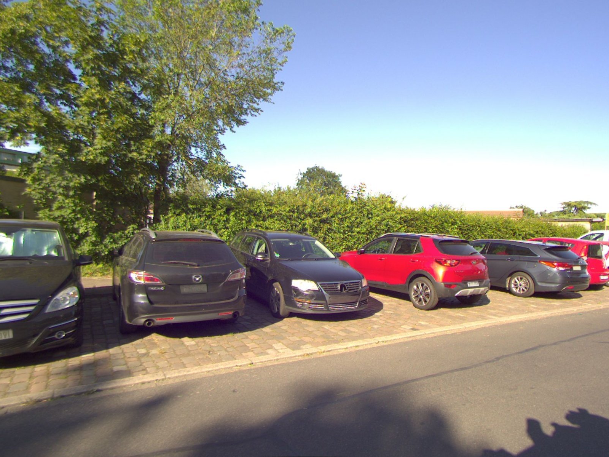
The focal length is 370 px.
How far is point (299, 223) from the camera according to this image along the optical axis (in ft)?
42.8

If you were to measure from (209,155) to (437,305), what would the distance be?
27.9 ft

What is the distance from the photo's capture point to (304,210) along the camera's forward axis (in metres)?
13.3

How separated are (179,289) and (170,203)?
6476 millimetres

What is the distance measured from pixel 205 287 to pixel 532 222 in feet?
70.8

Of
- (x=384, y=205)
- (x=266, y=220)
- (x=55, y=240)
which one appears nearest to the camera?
(x=55, y=240)

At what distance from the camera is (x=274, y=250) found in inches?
303

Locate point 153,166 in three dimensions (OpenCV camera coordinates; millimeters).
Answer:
(-4961, -1944, 12365)

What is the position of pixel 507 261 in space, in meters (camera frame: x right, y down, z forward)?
(5.50, 0.85, 10.11)

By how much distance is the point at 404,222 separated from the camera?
1587 centimetres

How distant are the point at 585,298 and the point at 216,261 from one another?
9412 millimetres

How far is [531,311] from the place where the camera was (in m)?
7.70

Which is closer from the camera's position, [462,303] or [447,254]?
[447,254]

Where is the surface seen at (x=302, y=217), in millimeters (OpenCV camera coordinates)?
(-68, -355, 12998)

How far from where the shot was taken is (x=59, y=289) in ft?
15.1

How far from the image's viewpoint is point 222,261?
532cm

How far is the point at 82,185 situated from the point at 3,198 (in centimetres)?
279

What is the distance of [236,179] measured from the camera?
575 inches

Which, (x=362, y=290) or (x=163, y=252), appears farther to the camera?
(x=362, y=290)

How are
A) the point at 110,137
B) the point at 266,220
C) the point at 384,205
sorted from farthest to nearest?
the point at 384,205
the point at 266,220
the point at 110,137

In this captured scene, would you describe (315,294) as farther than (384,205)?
No

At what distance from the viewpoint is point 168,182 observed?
1392 cm

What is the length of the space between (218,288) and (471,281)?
528cm
